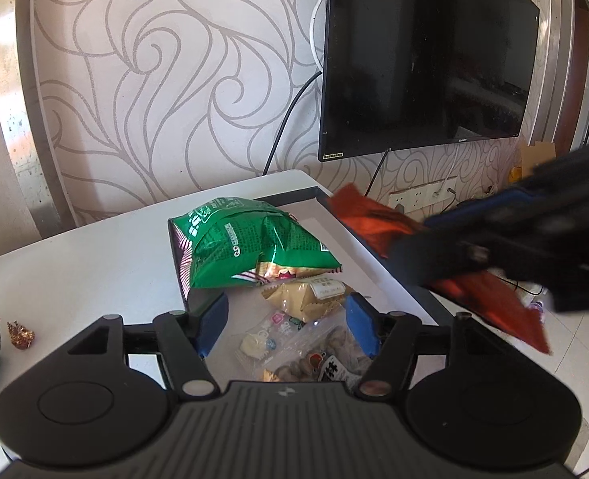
How far does the camera sit from the spot at pixel (299, 133)?
55.6 centimeters
How far does the camera sit from the spot at pixel (47, 269)?
26.6 centimeters
How far does the camera sit from the spot at pixel (56, 268)?
26.8 centimeters
How far does the camera sit from the spot at pixel (172, 292)?
26.0 centimeters
How far does the camera sit from the spot at pixel (175, 78)?
39.1 centimeters
How far does the camera sit from the spot at pixel (511, 163)?
111.0 centimeters
Estimate the camera's range to the spot at pixel (131, 266).
28.3 centimeters
Give me the direct distance from the spot at pixel (175, 78) to the spot at pixel (511, 163).
140.8 centimeters
